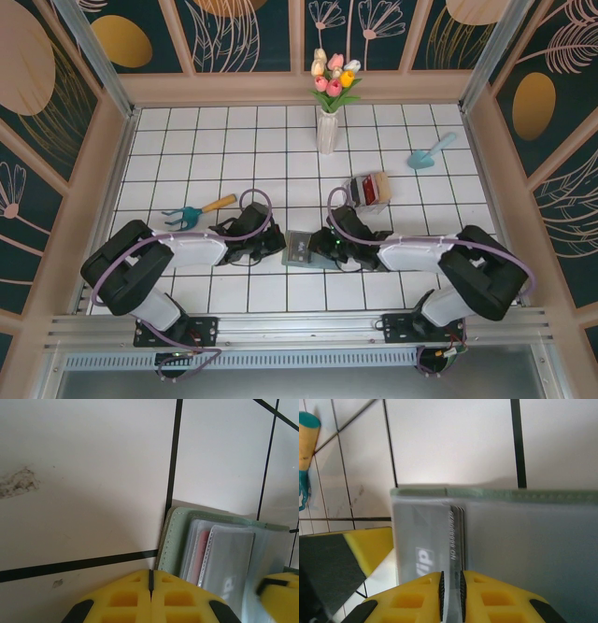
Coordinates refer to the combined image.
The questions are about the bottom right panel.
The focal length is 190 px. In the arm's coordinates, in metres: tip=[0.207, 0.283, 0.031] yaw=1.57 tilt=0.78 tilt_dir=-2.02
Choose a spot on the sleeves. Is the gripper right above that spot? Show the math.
Sleeves: pixel (457, 525)
Going straight down, the gripper lands at: (471, 569)
Gap right in the picture: about -0.006 m
Gap up in the picture: about 0.026 m
Picture right, in the arm's axes = (cos(yaw), sin(yaw)) = (cos(1.57), sin(1.57)) = (0.001, 1.000)
Picture up, in the arm's axes = (-sin(yaw), cos(yaw)) = (-1.000, 0.001)
Move = gap right * picture right + gap up * picture up = -0.006 * (0.001, 1.000) + 0.026 * (-1.000, 0.001) = (-0.026, -0.006) m
New position = tip + move = (0.207, 0.283) + (-0.026, -0.006) = (0.181, 0.277) m
Distance to move = sqrt((-0.026)^2 + (-0.006)^2) = 0.027 m
Lined up (within 0.02 m)? 0.027 >= 0.02, so no
